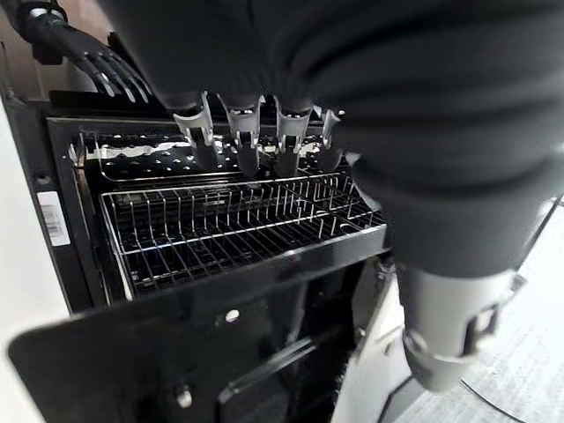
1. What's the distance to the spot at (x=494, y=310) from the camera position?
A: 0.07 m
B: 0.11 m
A
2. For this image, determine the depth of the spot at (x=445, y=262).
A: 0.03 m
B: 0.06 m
B
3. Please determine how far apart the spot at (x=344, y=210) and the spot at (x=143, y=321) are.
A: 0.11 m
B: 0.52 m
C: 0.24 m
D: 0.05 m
B
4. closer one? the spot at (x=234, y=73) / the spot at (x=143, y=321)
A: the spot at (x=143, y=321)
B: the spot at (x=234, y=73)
B
